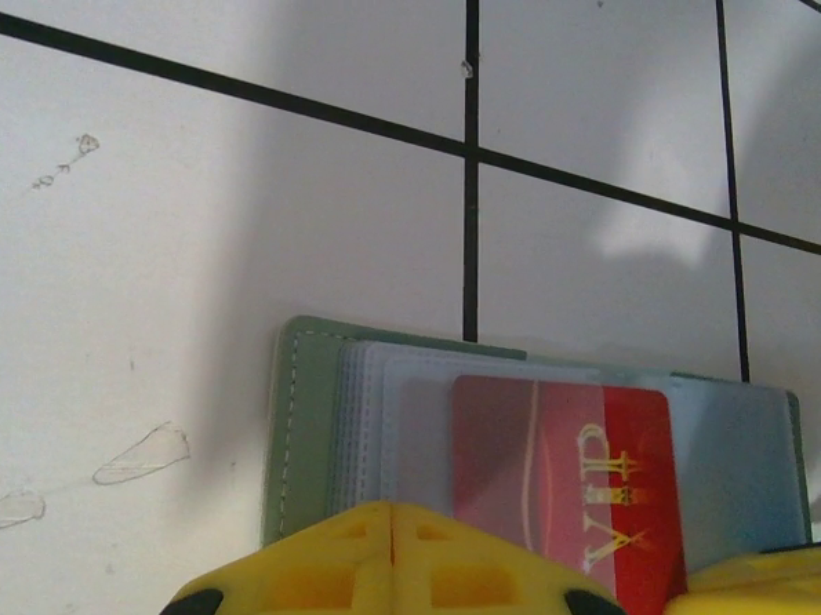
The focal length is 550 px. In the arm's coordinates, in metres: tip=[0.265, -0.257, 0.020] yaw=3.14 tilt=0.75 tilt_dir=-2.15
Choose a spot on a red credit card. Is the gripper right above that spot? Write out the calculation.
Red credit card: at (565, 465)
Spot straight below the gripper: (352, 519)
Error right in the picture ≈ 0.040 m
Error up in the picture ≈ 0.009 m
Picture right, in the arm's axes = (cos(yaw), sin(yaw)) = (cos(3.14), sin(3.14)) = (-1.000, 0.002)
Picture up, in the arm's axes = (-sin(yaw), cos(yaw)) = (-0.002, -1.000)
Move = error right · picture right + error up · picture up = 0.040 · (-1.000, 0.002) + 0.009 · (-0.002, -1.000) = (-0.040, -0.009) m
New position = tip + move = (0.265, -0.257) + (-0.040, -0.009) = (0.225, -0.266) m
Distance to move = √((-0.040)² + (-0.009)²) = 0.041 m
Lined up (within 0.02 m)? 0.041 ≥ 0.02, so no
